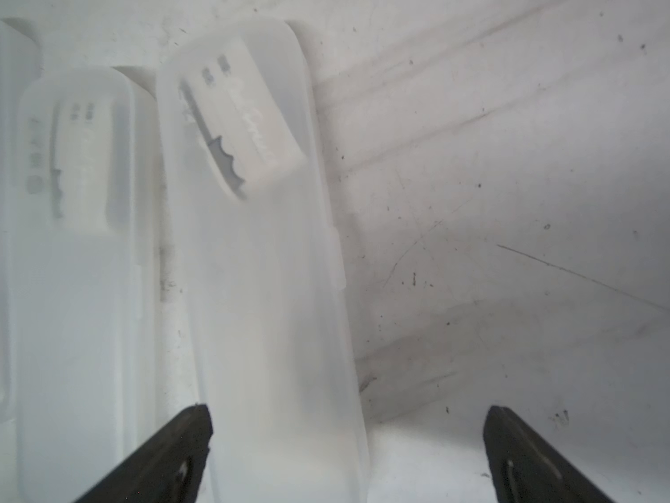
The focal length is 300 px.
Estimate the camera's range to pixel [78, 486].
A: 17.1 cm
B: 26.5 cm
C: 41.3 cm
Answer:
A
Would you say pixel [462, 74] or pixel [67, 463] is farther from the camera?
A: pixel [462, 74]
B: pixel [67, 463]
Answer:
B
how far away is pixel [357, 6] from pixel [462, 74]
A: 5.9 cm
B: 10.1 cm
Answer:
A
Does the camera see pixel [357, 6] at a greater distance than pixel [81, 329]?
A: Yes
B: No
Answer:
B
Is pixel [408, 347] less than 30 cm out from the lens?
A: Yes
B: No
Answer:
A
